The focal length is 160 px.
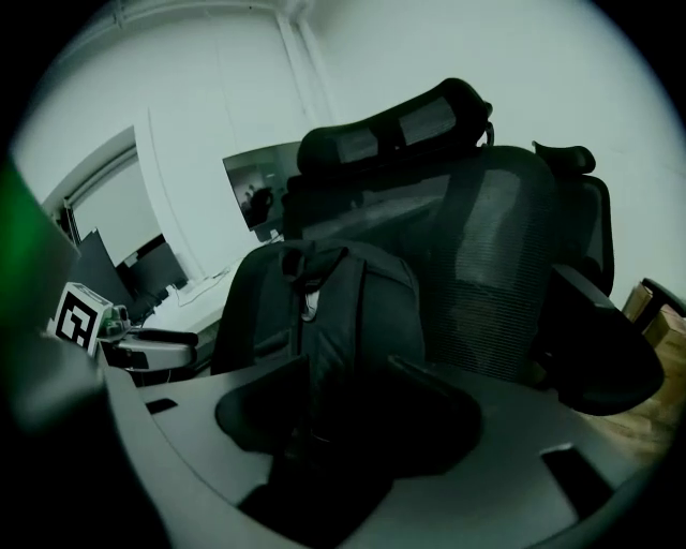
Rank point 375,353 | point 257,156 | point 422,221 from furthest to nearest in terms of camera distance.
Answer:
point 257,156 > point 422,221 > point 375,353

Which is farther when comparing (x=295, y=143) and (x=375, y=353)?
(x=295, y=143)

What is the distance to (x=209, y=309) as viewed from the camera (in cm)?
36.5

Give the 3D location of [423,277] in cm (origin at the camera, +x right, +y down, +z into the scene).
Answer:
(10.0, 0.3, 19.2)

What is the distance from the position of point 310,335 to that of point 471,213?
24.8 centimetres

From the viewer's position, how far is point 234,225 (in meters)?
0.858

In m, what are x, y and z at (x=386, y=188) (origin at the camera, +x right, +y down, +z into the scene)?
(0.072, -0.150, 0.258)

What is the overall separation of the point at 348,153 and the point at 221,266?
0.962 m

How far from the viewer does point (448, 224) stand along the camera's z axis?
183 millimetres

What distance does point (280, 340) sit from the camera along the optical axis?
0.189 metres

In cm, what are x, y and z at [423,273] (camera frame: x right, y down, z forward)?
(10.0, -0.1, 19.3)

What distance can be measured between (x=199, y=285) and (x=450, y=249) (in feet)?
2.992

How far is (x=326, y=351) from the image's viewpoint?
0.159 m

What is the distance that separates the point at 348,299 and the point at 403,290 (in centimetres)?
6.2

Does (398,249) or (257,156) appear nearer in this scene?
(398,249)

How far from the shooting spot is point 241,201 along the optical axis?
2.238 ft

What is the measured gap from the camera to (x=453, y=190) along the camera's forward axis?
0.187 m

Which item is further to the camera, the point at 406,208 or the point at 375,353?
the point at 406,208

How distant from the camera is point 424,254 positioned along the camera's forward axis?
7.76 inches

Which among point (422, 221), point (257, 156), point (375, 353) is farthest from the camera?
point (257, 156)

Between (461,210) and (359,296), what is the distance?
0.171m

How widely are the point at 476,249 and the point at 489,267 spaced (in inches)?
1.03

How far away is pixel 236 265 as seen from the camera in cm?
71.4
